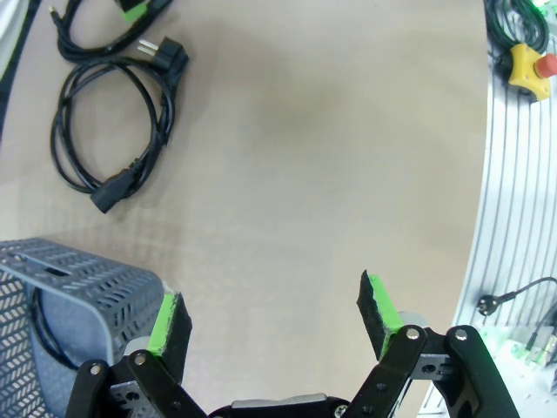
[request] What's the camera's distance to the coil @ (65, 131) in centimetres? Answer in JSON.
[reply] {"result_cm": 28.6}
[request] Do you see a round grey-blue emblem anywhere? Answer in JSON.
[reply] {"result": false}
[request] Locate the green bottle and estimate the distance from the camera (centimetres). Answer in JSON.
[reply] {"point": null, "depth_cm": null}
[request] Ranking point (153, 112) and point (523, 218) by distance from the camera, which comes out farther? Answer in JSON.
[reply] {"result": "point (523, 218)"}
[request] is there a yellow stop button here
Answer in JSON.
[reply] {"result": true}
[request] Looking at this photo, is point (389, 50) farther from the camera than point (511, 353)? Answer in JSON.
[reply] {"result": false}
